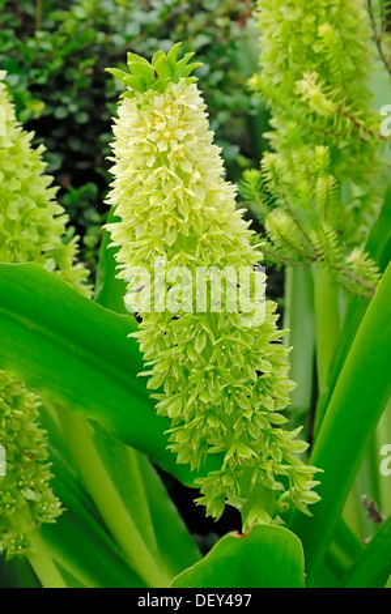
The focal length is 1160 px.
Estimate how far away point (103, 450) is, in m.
0.97
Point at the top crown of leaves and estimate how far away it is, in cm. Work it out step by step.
Position in the image: (156, 71)
Edge pixels: (115, 77), (200, 63)
Size in the image = sqrt((200 - 115)^2 + (77 - 63)^2) = 86 px
Real size ≈ 5.0 cm
Distance from the camera = focal length * real size / size in the image = 1160 * 5.0 / 86 = 67.4 cm
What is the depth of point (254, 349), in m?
0.71
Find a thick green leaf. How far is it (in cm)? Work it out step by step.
Position in the image: (250, 562)
Edge pixels: (175, 578), (302, 553)
Size in the image = sqrt((302 - 175)^2 + (578 - 553)^2) = 129 px
Real size ≈ 8.2 cm
Distance from the camera = focal length * real size / size in the image = 1160 * 8.2 / 129 = 73.7 cm
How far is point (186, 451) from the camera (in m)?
0.74
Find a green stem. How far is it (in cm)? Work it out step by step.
Position in the image: (109, 499)
Edge pixels: (62, 409), (156, 585)
Size in the image = sqrt((156 - 62)^2 + (585 - 409)^2) = 200 px
Real size ≈ 16.4 cm
Distance from the camera = focal length * real size / size in the image = 1160 * 16.4 / 200 = 95.1 cm
